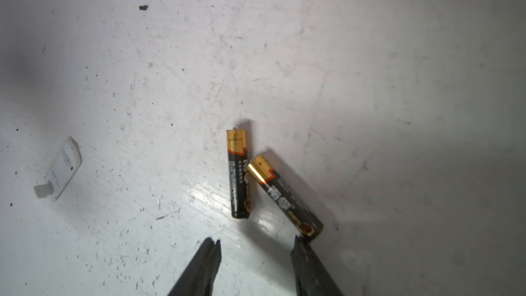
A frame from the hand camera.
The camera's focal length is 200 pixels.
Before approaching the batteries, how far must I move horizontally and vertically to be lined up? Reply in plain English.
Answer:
0.7 cm to the left and 2.6 cm up, roughly.
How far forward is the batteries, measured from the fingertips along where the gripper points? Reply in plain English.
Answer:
About 1.8 cm.
